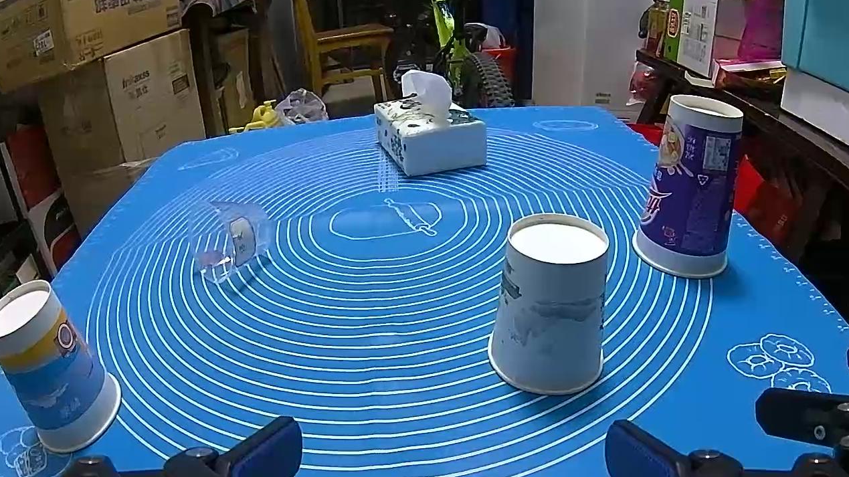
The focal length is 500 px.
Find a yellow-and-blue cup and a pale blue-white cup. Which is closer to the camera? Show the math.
Yellow-and-blue cup: pixel (51, 366), depth ≈ 20.1 cm
Pale blue-white cup: pixel (550, 306), depth ≈ 23.6 cm
Compare the depths: 20.1 < 23.6
Answer: yellow-and-blue cup
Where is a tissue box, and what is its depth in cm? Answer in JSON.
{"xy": [431, 136], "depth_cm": 47.8}
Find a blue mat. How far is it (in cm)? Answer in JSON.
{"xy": [389, 336], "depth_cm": 30.5}
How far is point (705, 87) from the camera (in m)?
0.896
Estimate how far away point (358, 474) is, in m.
0.225
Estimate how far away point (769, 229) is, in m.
0.815
